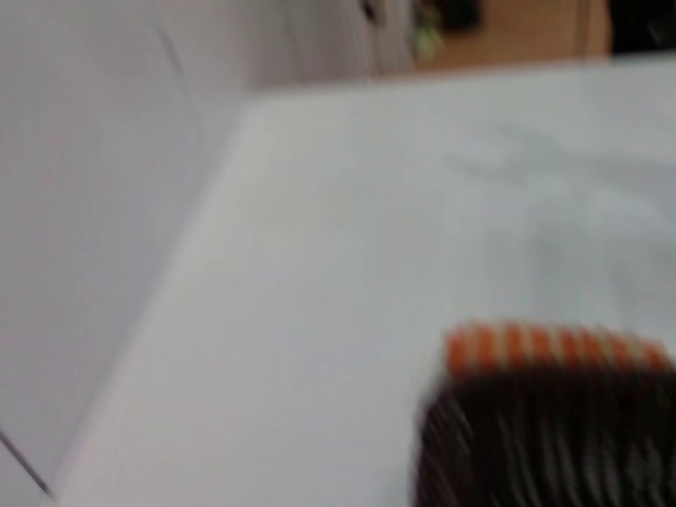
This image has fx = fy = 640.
Need depth of the spot at pixel (x=279, y=198) from the camera. Roughly is fine.
71 cm
Work out how far the spot at pixel (x=38, y=260) is from the camera's viewpoint. Roughly is fine.
45 cm
Looking from the camera, how much further away is the spot at pixel (x=246, y=168) than the spot at pixel (x=327, y=470)? Roughly is fine.
32 cm
What depth would a depth sensor at the camera report for the spot at pixel (x=443, y=330)? Roughly is fine.
51 cm
How far is the spot at pixel (x=482, y=252) from me, looking through this camera? Roughly is fine.
57 cm
Give the depth of the spot at pixel (x=20, y=385) relative to the camera. Roughly is fine.
43 cm
